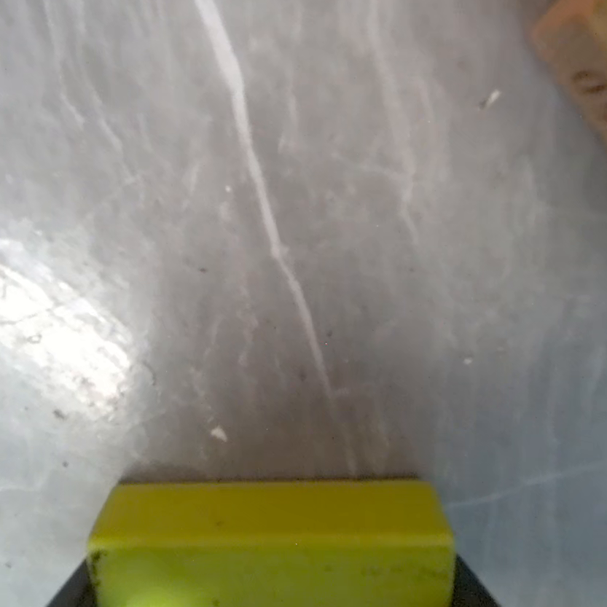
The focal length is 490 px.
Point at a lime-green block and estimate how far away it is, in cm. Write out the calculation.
Pixel: (253, 580)
Opposite edges: (92, 581), (452, 581)
Size in pixels = 452 - 92 = 360 px
Actual size ~ 6.0 cm
Distance from the camera = focal length * actual size / size in pixels = 490 * 6.0 / 360 = 8.2 cm
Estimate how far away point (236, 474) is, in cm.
9.4
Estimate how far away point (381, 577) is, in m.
0.079
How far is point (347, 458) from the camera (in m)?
0.093
